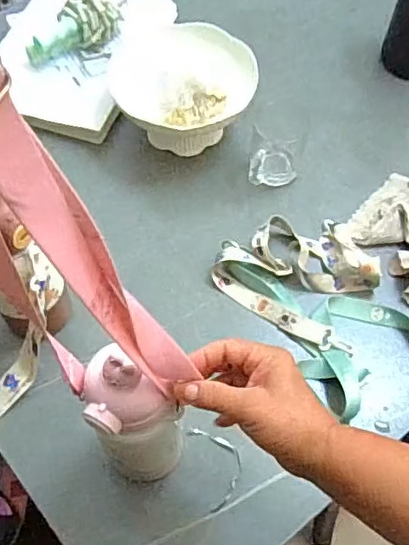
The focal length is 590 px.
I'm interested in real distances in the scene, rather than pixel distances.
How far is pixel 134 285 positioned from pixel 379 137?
41.0cm

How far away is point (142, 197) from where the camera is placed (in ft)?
2.640

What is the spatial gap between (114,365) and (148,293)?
0.295 meters

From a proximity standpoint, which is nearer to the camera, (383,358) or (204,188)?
(383,358)

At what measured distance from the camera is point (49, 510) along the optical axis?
588 mm

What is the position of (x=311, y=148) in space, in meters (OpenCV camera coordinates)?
(0.149, -0.168, 0.837)

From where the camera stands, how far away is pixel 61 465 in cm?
59.9

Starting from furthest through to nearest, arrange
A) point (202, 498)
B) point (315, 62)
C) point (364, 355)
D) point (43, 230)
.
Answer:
point (315, 62) → point (364, 355) → point (202, 498) → point (43, 230)

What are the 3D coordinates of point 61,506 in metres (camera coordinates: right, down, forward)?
(-0.149, 0.245, 0.587)

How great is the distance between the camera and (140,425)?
45.6 cm

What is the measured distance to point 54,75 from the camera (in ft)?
2.897

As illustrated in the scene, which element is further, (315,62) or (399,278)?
(315,62)

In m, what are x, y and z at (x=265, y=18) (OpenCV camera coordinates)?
(0.094, -0.387, 0.955)

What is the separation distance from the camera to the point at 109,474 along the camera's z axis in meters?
0.595

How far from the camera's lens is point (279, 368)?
16.94 inches

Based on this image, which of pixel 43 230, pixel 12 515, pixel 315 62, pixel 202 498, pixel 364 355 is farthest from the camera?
pixel 315 62

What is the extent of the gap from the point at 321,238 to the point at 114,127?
0.332m

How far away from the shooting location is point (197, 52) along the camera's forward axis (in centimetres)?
76.7

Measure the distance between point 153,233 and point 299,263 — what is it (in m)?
0.193

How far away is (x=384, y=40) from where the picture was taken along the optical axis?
909 millimetres

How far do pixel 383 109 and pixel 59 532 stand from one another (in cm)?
71.1

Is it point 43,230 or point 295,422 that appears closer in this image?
point 43,230

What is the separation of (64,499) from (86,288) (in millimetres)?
371
